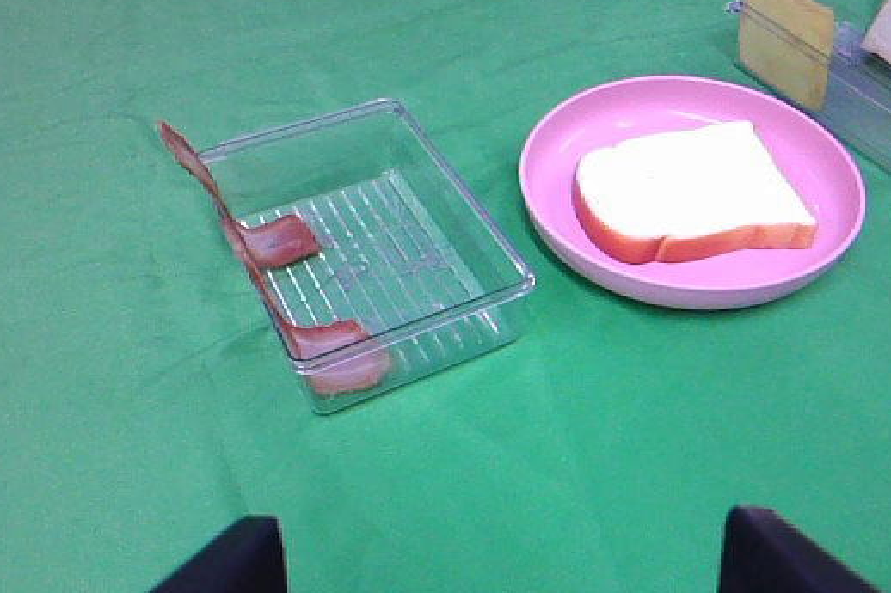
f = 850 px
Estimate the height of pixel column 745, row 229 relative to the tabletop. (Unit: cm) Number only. 2.2
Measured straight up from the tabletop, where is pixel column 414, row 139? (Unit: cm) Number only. 4.3
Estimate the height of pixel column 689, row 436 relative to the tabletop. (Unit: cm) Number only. 0.0
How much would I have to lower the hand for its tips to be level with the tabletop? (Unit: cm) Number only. 24.7
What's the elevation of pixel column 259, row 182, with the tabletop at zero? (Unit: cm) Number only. 1.8
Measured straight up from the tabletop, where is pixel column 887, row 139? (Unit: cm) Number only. 1.7
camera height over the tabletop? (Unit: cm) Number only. 35.9
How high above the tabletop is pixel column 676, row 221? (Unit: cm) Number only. 2.7
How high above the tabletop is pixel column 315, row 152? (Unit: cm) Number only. 2.8
